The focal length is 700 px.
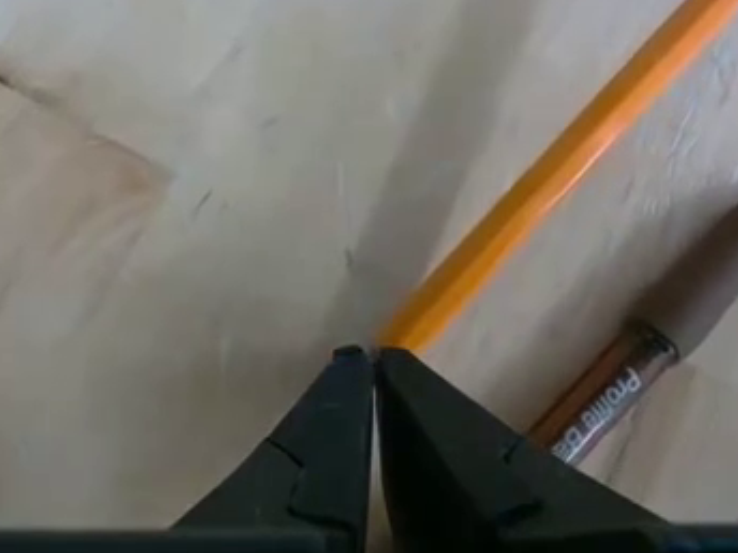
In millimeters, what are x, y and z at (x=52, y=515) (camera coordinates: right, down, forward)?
(-46, 35, 98)

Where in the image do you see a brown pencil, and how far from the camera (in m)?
(691, 324), 0.116 m

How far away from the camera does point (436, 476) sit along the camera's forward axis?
3.03 inches

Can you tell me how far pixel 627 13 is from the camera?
126 mm

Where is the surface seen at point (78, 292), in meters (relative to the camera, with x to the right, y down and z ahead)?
(-0.043, 0.002, 0.101)

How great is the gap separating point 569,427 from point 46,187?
0.088m

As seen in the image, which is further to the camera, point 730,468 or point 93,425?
point 730,468

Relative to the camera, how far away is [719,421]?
0.410 feet

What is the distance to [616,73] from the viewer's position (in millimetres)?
124

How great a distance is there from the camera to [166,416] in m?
0.103

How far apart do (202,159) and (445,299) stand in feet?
0.141

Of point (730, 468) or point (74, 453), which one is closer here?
point (74, 453)

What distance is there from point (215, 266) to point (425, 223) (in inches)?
1.36

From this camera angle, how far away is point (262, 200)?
108 millimetres

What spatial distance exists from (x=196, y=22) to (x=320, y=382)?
0.059 meters

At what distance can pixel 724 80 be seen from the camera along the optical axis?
127 mm

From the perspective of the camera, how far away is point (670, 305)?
0.117 metres

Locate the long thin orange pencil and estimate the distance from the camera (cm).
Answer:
[614, 101], 12.0 cm
